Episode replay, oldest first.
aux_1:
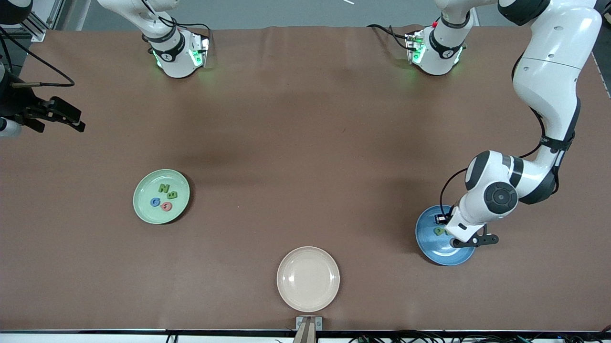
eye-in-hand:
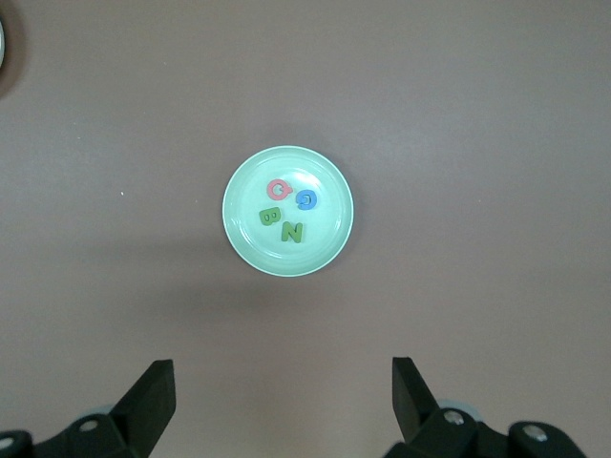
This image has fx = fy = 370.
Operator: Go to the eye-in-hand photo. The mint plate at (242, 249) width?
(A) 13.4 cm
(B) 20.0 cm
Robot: B
